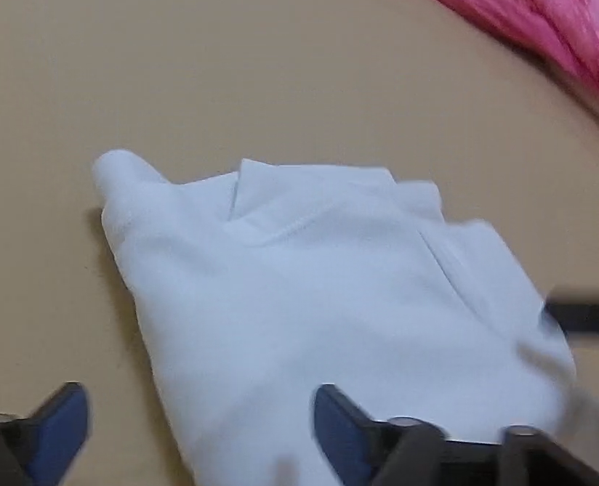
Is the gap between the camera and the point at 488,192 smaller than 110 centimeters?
Yes.
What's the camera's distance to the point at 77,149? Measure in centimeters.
It's about 30.8 centimeters away.
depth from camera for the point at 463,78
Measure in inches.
The camera is 26.1 inches from the point at 463,78.
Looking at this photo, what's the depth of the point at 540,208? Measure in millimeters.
It's 514 millimeters away.
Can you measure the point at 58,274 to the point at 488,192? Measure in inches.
Straight line: 15.0 inches.
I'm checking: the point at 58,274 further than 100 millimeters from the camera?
Yes.
